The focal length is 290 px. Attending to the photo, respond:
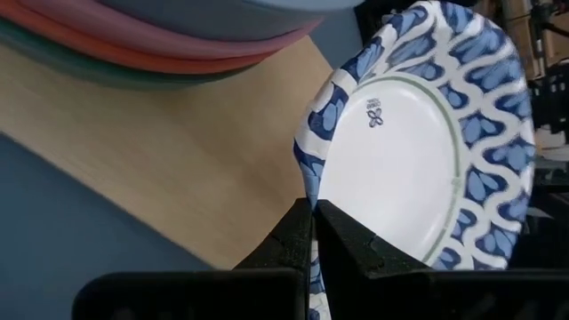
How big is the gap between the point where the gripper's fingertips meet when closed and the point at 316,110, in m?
0.038

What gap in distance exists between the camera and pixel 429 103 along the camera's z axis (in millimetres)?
159

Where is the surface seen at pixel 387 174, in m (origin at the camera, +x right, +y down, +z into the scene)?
(0.053, 0.006, 0.153)

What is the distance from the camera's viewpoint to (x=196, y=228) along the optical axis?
0.173 metres

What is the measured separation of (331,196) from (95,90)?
0.129 m

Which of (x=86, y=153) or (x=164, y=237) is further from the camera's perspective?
(x=164, y=237)

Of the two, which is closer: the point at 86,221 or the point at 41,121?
the point at 41,121

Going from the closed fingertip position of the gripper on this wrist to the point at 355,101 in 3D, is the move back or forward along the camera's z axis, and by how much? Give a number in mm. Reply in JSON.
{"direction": "forward", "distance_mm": 26}

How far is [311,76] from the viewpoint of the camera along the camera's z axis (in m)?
0.249

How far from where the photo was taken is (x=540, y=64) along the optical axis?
1353mm

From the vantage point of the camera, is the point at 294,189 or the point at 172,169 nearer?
the point at 172,169

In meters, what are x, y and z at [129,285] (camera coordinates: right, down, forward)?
(-0.019, 0.015, 0.035)

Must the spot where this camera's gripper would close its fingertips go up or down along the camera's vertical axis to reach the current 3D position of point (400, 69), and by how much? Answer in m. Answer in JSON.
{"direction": "up", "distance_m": 0.065}

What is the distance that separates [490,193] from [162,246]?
8.08 inches

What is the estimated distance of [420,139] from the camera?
0.527 feet

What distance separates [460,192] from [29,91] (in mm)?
232

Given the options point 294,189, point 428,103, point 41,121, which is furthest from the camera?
point 294,189

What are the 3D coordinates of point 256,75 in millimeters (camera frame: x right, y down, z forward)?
(-23, -64, 212)

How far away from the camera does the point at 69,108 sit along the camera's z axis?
5.41 inches

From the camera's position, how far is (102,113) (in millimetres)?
146

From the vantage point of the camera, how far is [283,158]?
0.221 m

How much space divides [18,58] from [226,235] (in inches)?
5.34

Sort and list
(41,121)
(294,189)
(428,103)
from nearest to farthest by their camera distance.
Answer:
(41,121) < (428,103) < (294,189)

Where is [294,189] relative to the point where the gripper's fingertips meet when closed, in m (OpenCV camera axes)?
(-0.004, 0.002, 0.116)

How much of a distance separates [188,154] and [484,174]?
178 mm

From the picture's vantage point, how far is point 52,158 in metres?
0.133

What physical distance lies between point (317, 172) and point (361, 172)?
52 mm
